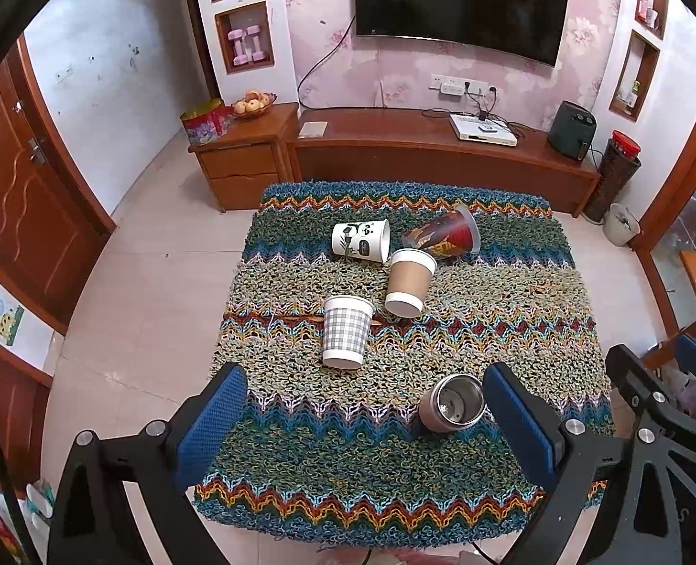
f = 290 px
Question: Depth to the spot at pixel (478, 399), please. I need it in meters.
Answer: 0.3m.

Question: please estimate depth for the spot at pixel (412, 65)
I need it in meters.
Answer: 1.2m.

Question: Camera-to-spot at pixel (255, 218) range? I need it in meters.
Answer: 0.6m.

